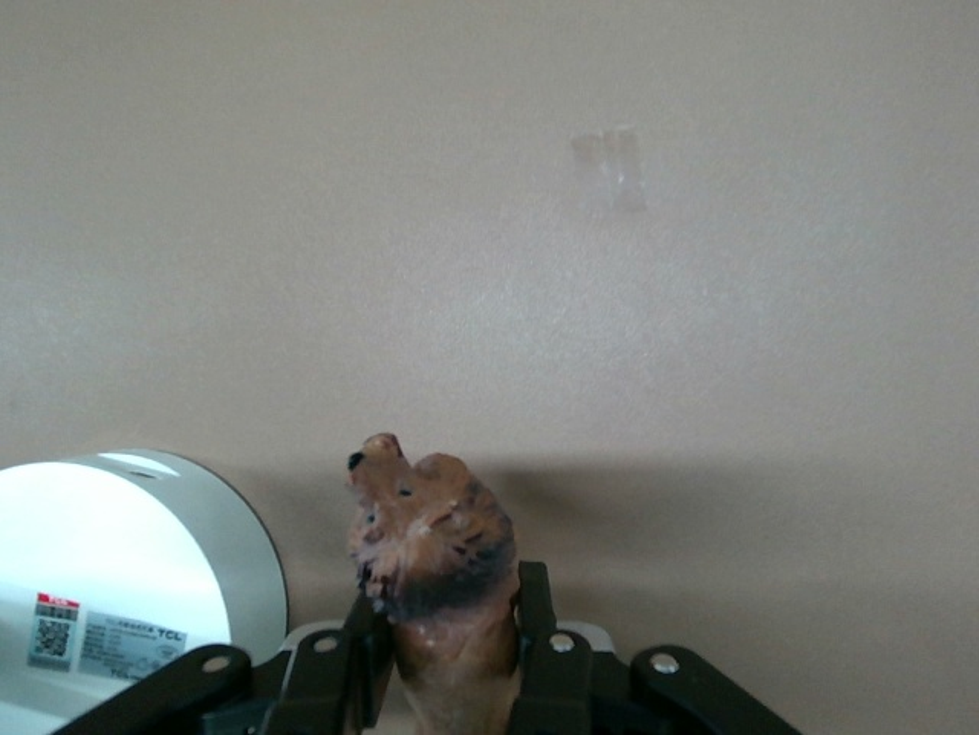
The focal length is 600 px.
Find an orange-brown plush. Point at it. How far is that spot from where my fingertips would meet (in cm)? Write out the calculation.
Where the fingertips would meet: at (457, 598), depth: about 16.4 cm
Orange-brown plush: at (433, 550), depth: about 12.1 cm
Forward = object depth - fingertip depth = 12.1 - 16.4 = -4.3 cm
Right of the fingertips: about -0.2 cm
Down from the fingertips: about -2.6 cm
Straight-line distance = sqrt(forward^2 + right^2 + down^2) = sqrt((-4.3)^2 + (-0.2)^2 + (-2.6)^2) = 5.0 cm
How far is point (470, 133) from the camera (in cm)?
20.8
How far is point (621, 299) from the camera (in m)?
0.202
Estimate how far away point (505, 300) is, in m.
0.206
